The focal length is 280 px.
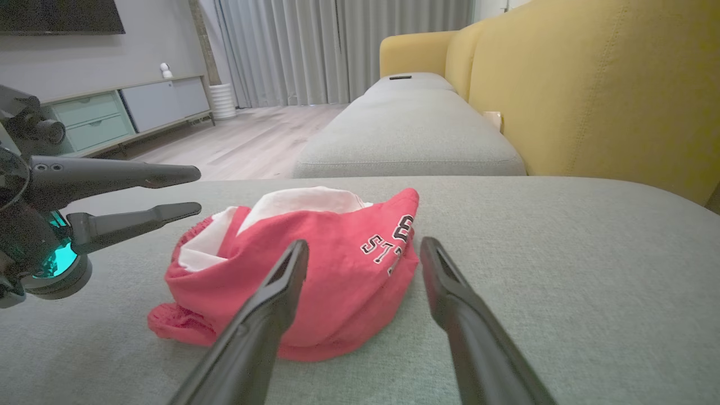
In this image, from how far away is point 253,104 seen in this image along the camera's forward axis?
153.86 inches

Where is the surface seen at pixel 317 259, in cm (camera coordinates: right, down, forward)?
(-2.7, 2.1, 17.3)

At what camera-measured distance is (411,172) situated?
62.3cm

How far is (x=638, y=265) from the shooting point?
0.233 m

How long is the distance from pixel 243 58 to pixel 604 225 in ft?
14.350

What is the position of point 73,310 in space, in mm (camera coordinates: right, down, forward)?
(-255, 76, 235)

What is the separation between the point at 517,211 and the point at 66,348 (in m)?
0.443

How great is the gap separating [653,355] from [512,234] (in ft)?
0.451

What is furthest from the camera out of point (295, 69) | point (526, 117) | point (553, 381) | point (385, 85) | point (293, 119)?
point (295, 69)

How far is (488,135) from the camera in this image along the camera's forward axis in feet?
2.288

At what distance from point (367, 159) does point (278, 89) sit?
12.193 feet

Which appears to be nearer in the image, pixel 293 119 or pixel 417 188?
pixel 417 188

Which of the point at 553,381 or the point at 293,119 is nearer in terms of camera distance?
the point at 553,381

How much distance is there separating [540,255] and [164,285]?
34.4cm

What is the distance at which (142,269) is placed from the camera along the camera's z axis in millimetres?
271

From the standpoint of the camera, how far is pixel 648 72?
40.7cm

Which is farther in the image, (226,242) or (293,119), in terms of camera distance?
(293,119)

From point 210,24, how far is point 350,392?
4367 millimetres

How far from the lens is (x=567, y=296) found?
0.688 ft

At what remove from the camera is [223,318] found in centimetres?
15.4

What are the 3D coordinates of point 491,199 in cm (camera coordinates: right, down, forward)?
(16.4, -3.2, 34.7)

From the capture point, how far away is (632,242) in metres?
0.260

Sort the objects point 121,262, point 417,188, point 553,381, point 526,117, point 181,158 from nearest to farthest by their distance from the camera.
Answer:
point 553,381 → point 121,262 → point 417,188 → point 526,117 → point 181,158
